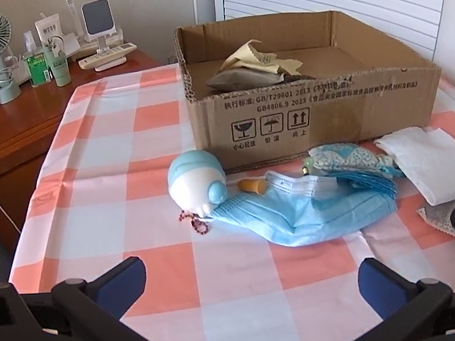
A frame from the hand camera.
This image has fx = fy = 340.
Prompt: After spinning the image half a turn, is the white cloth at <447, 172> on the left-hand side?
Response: yes

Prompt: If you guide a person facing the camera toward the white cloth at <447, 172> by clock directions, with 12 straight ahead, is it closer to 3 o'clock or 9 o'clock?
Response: 9 o'clock

